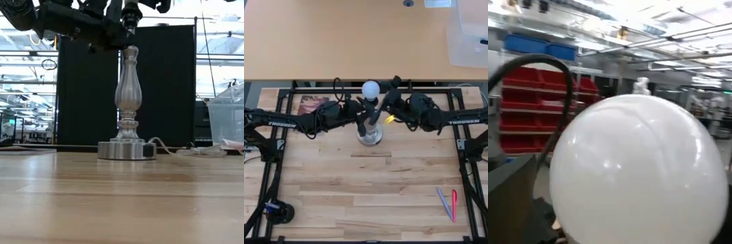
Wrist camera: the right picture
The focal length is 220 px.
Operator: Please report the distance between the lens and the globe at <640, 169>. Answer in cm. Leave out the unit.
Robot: 6.8
